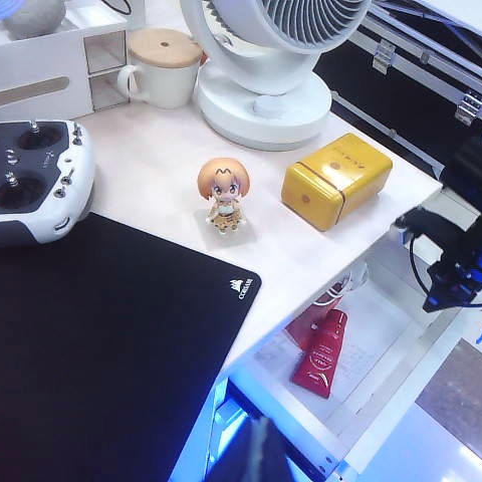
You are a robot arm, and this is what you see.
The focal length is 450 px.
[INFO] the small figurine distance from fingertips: 40 cm
